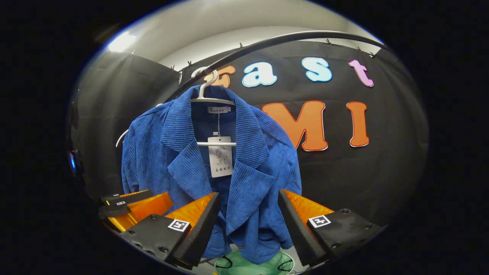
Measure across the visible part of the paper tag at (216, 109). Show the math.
True span ≈ 5.1 cm
Opposite edges: (207, 110), (230, 109)
Apparent span = √((230 − 207)² + (110 − 109)²) = 23 px
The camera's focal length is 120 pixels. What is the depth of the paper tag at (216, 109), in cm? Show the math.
Distance from the camera = focal length × true span / apparent span = 120 × 5.1 / 23 = 26.6 cm
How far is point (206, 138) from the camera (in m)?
0.261
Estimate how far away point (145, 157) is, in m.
0.199
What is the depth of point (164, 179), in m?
0.215
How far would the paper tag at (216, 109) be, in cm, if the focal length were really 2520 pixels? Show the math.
Distance from the camera = focal length × true span / apparent span = 2520 × 5.1 / 23 = 558.8 cm
